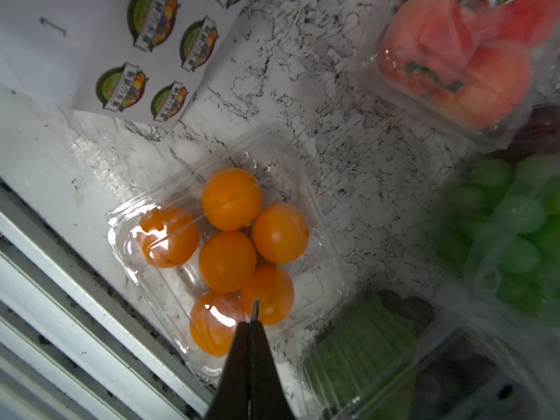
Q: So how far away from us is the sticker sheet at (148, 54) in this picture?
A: approx. 90 mm
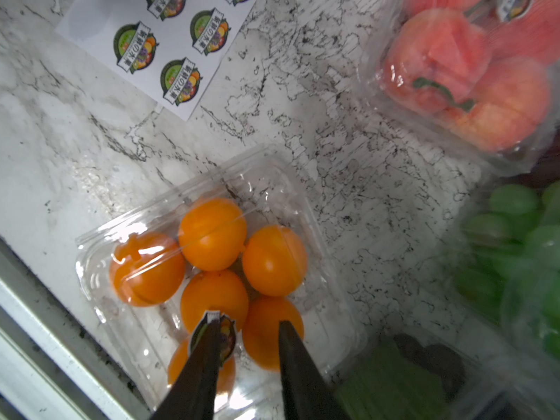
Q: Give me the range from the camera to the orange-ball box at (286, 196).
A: approx. 141 mm
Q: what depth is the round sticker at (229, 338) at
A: approx. 97 mm
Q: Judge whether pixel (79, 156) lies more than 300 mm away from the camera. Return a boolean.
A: false
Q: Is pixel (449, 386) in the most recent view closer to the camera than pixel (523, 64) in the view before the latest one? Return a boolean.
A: true
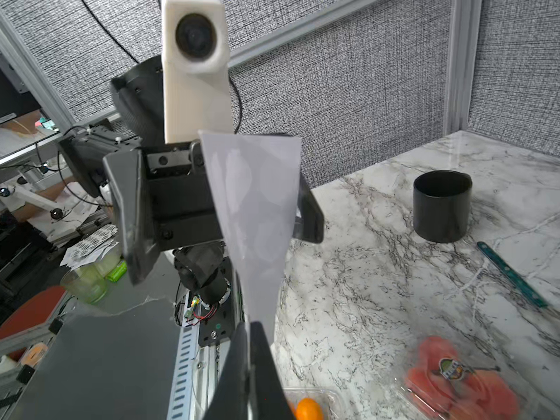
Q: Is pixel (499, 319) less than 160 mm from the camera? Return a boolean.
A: false
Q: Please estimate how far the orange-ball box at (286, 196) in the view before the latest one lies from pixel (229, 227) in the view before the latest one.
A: approx. 49 mm
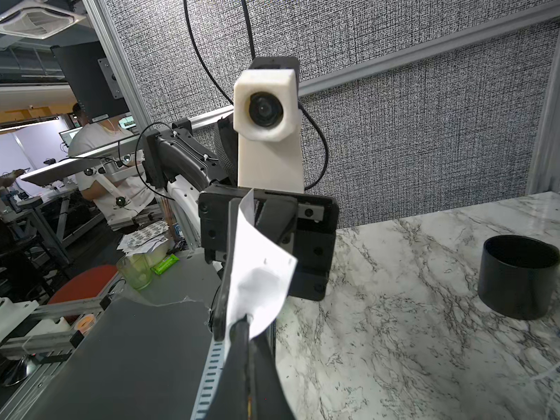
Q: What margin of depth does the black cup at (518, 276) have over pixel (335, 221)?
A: approx. 241 mm
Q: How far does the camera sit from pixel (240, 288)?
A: approx. 89 mm
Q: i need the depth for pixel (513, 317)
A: approx. 443 mm
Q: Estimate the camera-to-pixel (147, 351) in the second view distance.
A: approx. 125 mm
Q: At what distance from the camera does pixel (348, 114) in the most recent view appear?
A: approx. 691 mm
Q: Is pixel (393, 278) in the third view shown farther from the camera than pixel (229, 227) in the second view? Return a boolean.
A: true
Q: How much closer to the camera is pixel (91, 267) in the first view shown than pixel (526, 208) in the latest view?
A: 535 mm
